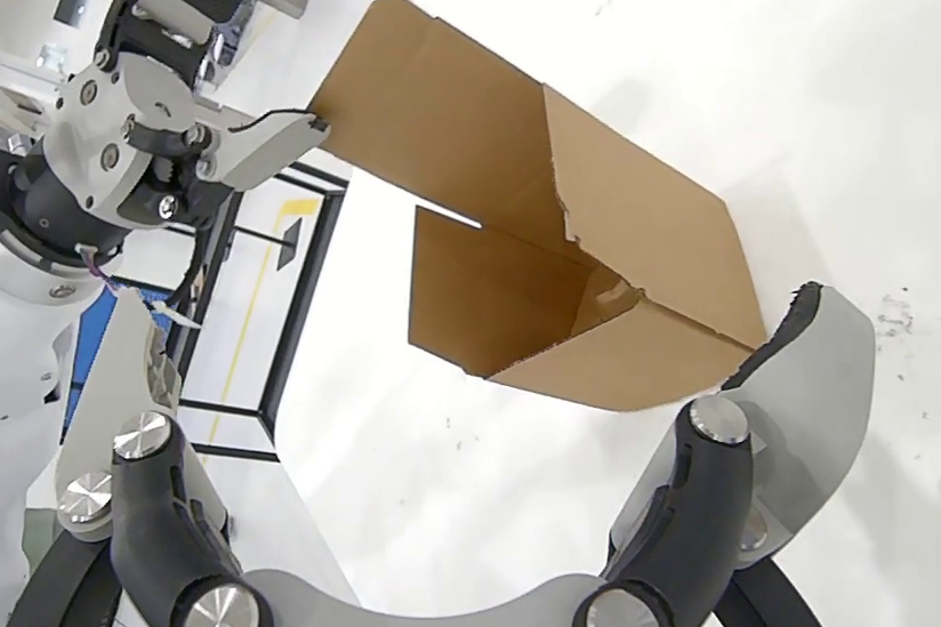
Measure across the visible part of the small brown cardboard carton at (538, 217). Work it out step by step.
Physical size ≈ 12.2 cm
Opposite edges: (449, 360), (599, 122)
Size in pixels = √((599 - 449)² + (360 - 122)²) = 281 px
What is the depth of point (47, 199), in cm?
23.7
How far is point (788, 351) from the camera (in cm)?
8.6
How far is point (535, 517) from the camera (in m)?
0.294
